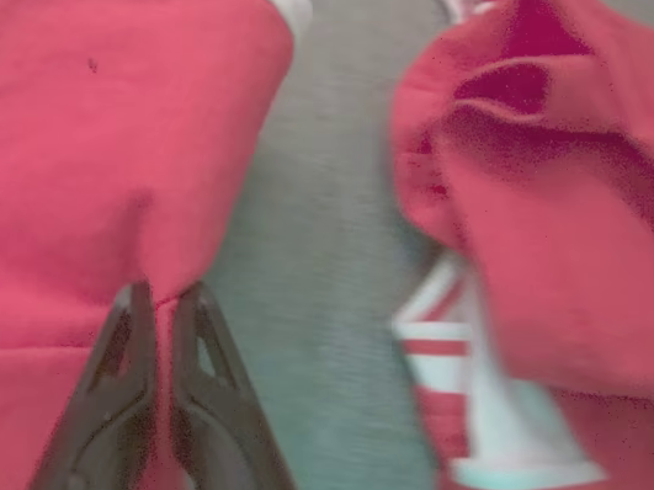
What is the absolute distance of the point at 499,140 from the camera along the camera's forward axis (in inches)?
6.41

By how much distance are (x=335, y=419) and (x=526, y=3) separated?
0.403ft

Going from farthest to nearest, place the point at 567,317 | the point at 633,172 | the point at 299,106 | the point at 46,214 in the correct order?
the point at 299,106, the point at 633,172, the point at 567,317, the point at 46,214

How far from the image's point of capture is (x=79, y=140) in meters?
0.109

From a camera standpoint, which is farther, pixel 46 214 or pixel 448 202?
pixel 448 202

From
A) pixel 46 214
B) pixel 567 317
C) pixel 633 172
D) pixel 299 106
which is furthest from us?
pixel 299 106

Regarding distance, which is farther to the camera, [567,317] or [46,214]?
[567,317]

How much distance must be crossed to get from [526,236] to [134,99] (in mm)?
91

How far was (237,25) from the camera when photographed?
0.123 metres

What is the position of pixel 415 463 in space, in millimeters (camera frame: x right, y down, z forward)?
(19, 49, 146)

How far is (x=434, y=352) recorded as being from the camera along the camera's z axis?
15.3 centimetres

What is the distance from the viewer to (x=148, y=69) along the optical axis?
116 millimetres

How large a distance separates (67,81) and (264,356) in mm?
77

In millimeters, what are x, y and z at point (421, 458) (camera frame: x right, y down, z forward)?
(21, 49, 147)

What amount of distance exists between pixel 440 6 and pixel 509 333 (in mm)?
144

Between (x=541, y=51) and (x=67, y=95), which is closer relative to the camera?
(x=67, y=95)

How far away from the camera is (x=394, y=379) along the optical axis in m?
0.154

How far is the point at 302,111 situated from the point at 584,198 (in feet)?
0.250

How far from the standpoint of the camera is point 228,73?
0.118 metres

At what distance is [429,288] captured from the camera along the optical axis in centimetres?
16.2

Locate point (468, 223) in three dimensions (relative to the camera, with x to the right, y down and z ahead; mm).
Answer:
(31, -5, 152)

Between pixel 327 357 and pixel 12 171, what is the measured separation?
0.278ft

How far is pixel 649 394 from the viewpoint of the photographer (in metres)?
0.134
